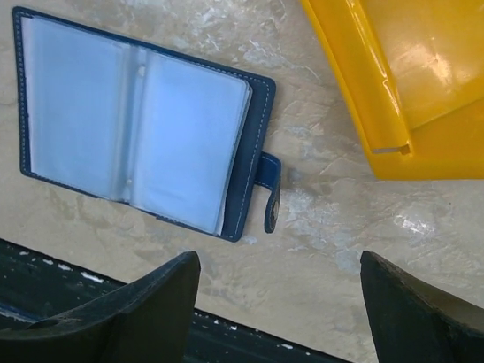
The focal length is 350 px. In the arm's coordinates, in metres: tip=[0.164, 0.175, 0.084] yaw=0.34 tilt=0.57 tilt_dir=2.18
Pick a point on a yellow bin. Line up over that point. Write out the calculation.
Yellow bin: at (449, 81)
Spot straight below the gripper: (301, 208)
Offset right in the picture ≈ 0.076 m
Offset up in the picture ≈ 0.074 m
Picture right, in the arm's axes = (cos(yaw), sin(yaw)) = (cos(0.34), sin(0.34)) = (0.943, 0.333)
Picture up, in the arm's axes = (-sin(yaw), cos(yaw)) = (-0.333, 0.943)
Move = offset right × picture right + offset up × picture up = 0.076 × (0.943, 0.333) + 0.074 × (-0.333, 0.943) = (0.047, 0.095) m
Goal = tip + move = (0.164, 0.175) + (0.047, 0.095) = (0.211, 0.270) m
Distance to move = √(0.047² + 0.095²) = 0.106 m
Lined up to begin with (within 0.02 m)? 0.106 ≥ 0.02, so no
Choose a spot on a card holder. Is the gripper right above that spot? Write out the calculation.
Card holder: at (154, 128)
Spot straight below the gripper: (301, 208)
Offset right in the picture ≈ -0.086 m
Offset up in the picture ≈ 0.050 m
Picture right, in the arm's axes = (cos(yaw), sin(yaw)) = (cos(0.34), sin(0.34)) = (0.943, 0.333)
Picture up, in the arm's axes = (-sin(yaw), cos(yaw)) = (-0.333, 0.943)
Move = offset right × picture right + offset up × picture up = -0.086 × (0.943, 0.333) + 0.050 × (-0.333, 0.943) = (-0.098, 0.019) m
Goal = tip + move = (0.164, 0.175) + (-0.098, 0.019) = (0.066, 0.194) m
Distance to move = √((-0.098)² + 0.019²) = 0.100 m
Lined up (within 0.02 m)? 0.100 ≥ 0.02, so no
